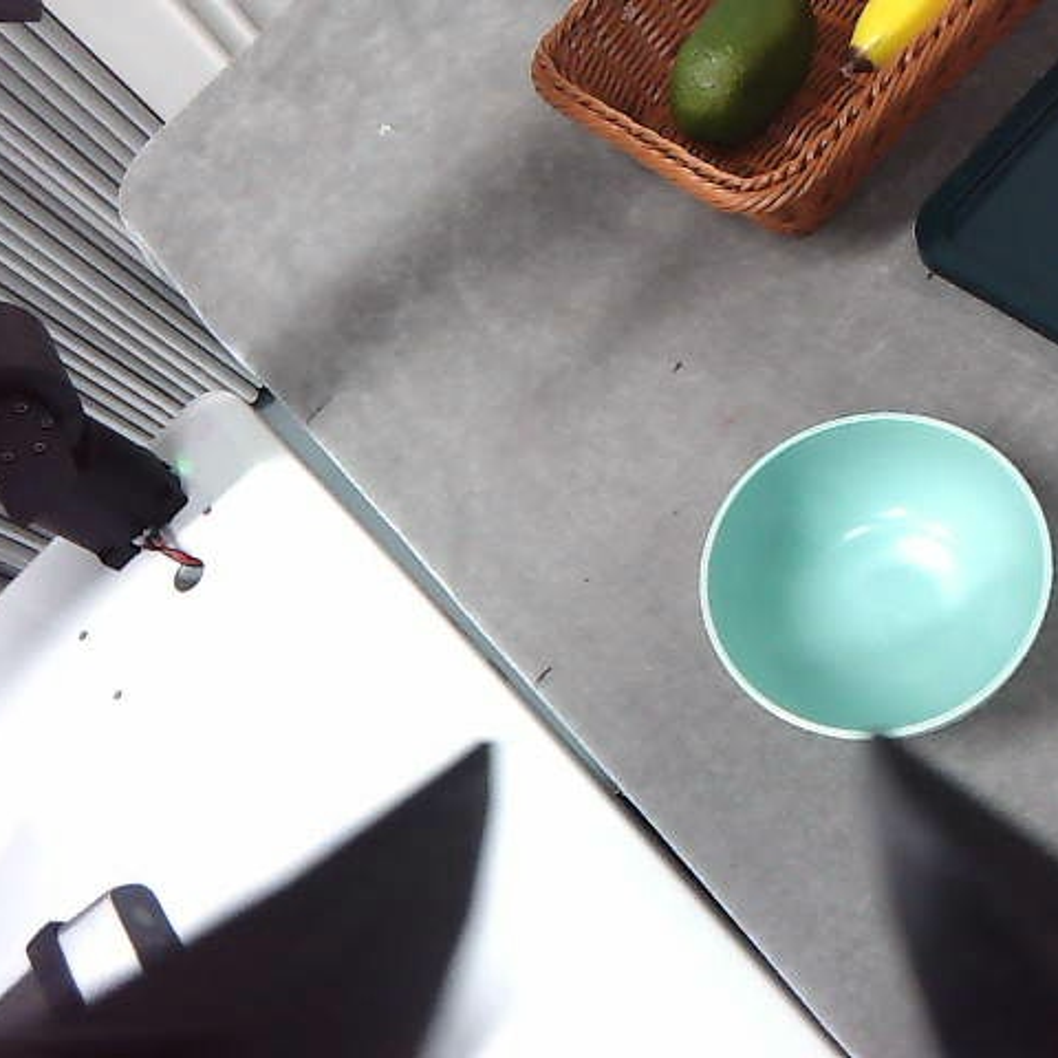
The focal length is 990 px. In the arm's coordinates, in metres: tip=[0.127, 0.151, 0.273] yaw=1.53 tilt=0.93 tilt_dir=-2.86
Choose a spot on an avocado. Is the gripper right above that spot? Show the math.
Avocado: pixel (743, 60)
Where the gripper would land: (965, 957)
Offset right in the picture ≈ -0.043 m
Offset up in the picture ≈ 0.373 m
Picture right, in the arm's axes = (cos(yaw), sin(yaw)) = (cos(1.53), sin(1.53)) = (0.041, 0.999)
Picture up, in the arm's axes = (-sin(yaw), cos(yaw)) = (-0.999, 0.041)
Move = offset right × picture right + offset up × picture up = -0.043 × (0.041, 0.999) + 0.373 × (-0.999, 0.041) = (-0.374, -0.028) m
Goal = tip + move = (0.127, 0.151) + (-0.374, -0.028) = (-0.247, 0.123) m
Length of the move = √((-0.374)² + (-0.028)²) = 0.375 m
Lined up (within 0.02 m)? 0.375 ≥ 0.02, so no
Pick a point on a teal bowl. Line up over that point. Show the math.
Teal bowl: pixel (876, 578)
Where the gripper would land: (965, 957)
Offset right in the picture ≈ -0.016 m
Offset up in the picture ≈ 0.135 m
Picture right, in the arm's axes = (cos(yaw), sin(yaw)) = (cos(1.53), sin(1.53)) = (0.041, 0.999)
Picture up, in the arm's axes = (-sin(yaw), cos(yaw)) = (-0.999, 0.041)
Move = offset right × picture right + offset up × picture up = -0.016 × (0.041, 0.999) + 0.135 × (-0.999, 0.041) = (-0.136, -0.010) m
Goal = tip + move = (0.127, 0.151) + (-0.136, -0.010) = (-0.009, 0.141) m
Length of the move = √((-0.136)² + (-0.010)²) = 0.136 m
Lined up already (within 0.02 m)? 0.136 ≥ 0.02, so no
